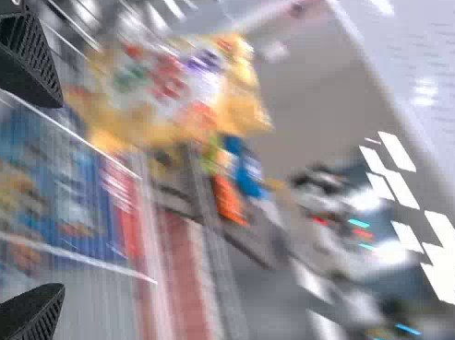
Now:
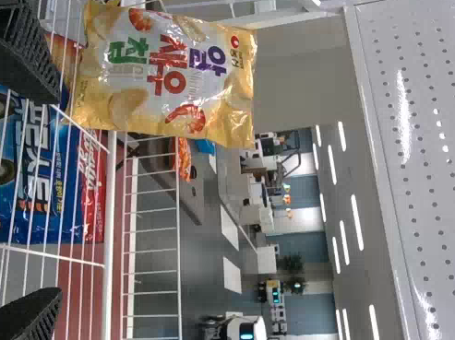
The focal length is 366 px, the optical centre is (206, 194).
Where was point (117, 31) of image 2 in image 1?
[116, 64]
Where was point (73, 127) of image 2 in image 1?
[98, 157]
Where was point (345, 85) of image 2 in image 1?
[374, 95]
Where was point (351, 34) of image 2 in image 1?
out of view
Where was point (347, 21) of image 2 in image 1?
out of view
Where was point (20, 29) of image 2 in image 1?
on the gripper
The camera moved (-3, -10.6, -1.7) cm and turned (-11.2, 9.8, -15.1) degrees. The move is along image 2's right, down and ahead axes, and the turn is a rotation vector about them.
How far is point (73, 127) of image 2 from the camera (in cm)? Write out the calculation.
In image 1: (98, 157)
Lens distortion: small
Corrected for the turn = (98, 157) rotated by (11.2, -9.8, 15.1) degrees = (44, 38)
Disparity in y = 38 - 127 = -89 px
Pixels from centre = 38 - 194 = -156 px
Depth = (focal length * move down - pixels from centre * move ahead) / disparity = (366 * (-10.6) - (-156) * (-1.7)) / (-89) = (-3879.6 - 265.2) / (-89) = -4144.8 / (-89) = 46.6 cm
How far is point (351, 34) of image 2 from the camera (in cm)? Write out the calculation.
In image 1: out of view, so can't triangulate
Depth by eye ~ 48.0 cm
